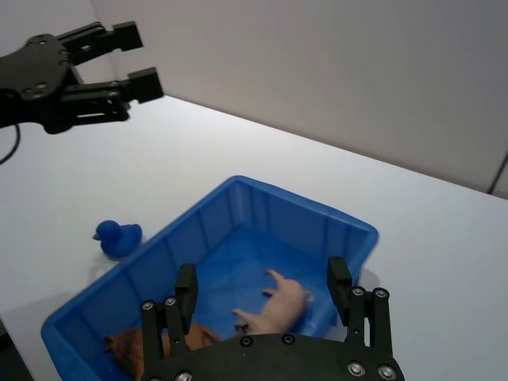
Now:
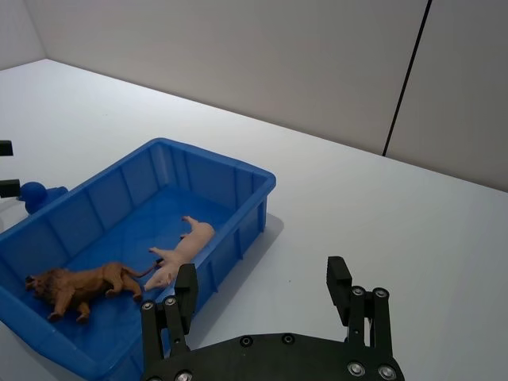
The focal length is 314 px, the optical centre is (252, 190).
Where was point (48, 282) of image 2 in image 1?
[128, 348]
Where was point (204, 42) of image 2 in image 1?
[277, 64]
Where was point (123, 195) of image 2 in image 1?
[200, 240]
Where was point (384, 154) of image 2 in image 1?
[490, 192]
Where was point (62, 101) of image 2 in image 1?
[132, 124]
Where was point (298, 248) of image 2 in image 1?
[401, 316]
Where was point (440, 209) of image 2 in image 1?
out of view
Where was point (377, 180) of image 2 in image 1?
[490, 227]
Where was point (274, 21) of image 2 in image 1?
[361, 41]
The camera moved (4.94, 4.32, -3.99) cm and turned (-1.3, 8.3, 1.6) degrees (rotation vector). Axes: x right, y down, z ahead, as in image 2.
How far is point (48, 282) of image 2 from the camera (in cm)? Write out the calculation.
Match in image 1: (128, 348)
Lens distortion: small
Corrected for the turn = (128, 348) rotated by (1.3, -8.3, -1.6) degrees = (78, 354)
Parallax in y = 354 - 282 = 72 px
Pixels from centre = 354 - 190 = 164 px
Depth = (focal length * move down - pixels from centre * move ahead) / parallax = (314 * 4.32 - 164 * (-3.99)) / 72 = (1356.48 - (-654.36)) / 72 = 2010.84 / 72 = 27.9 cm
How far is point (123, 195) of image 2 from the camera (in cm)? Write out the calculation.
Match in image 1: (200, 240)
Lens distortion: small
Corrected for the turn = (200, 240) rotated by (1.3, -8.3, -1.6) degrees = (153, 236)
Parallax in y = 236 - 195 = 41 px
Pixels from centre = 236 - 190 = 46 px
Depth = (focal length * move down - pixels from centre * move ahead) / parallax = (314 * 4.32 - 46 * (-3.99)) / 41 = (1356.48 - (-183.54)) / 41 = 1540.02 / 41 = 37.6 cm
